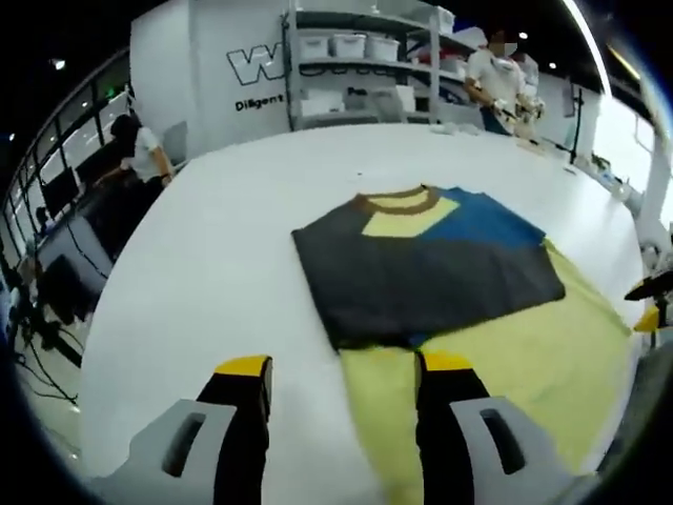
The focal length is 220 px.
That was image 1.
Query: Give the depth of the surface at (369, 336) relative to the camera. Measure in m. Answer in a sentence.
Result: Seen from the camera, the surface at (369, 336) lies at a depth of 0.156 m.
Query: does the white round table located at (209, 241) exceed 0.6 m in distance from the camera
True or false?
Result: False
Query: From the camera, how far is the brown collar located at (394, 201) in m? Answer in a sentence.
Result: The brown collar located at (394, 201) lies at roughly 0.312 m from the camera.
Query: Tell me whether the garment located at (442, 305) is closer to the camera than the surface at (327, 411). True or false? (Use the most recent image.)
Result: False
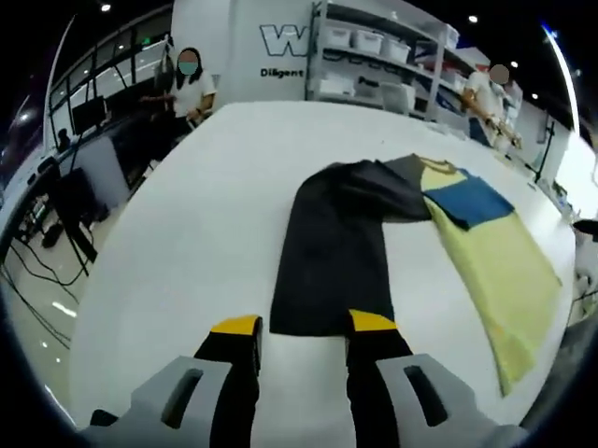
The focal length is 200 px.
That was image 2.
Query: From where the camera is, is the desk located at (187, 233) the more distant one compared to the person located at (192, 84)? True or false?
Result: False
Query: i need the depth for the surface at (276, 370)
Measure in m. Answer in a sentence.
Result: Measured from the camera, the surface at (276, 370) is 0.099 m away.
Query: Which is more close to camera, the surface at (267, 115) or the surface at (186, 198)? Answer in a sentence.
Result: When the surface at (267, 115) and the surface at (186, 198) are compared by distance to the camera, the closer is the surface at (186, 198).
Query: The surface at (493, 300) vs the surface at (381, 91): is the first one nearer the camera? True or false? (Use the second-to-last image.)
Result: True
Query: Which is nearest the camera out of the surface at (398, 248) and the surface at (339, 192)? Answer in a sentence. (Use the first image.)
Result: Between the surface at (339, 192) and the surface at (398, 248), the nearer to the camera turns out to be the surface at (398, 248).
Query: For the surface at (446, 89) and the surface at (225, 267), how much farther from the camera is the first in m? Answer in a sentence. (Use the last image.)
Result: The depth gap between the surface at (225, 267) and the farther surface at (446, 89) is 1.894 m.
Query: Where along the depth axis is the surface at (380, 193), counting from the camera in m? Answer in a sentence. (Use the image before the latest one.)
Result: The range from the camera to the surface at (380, 193) is 0.340 m.
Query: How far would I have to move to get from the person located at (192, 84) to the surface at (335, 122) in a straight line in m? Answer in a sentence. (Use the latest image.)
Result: The actual distance between the person located at (192, 84) and the surface at (335, 122) is close to 1.489 m.
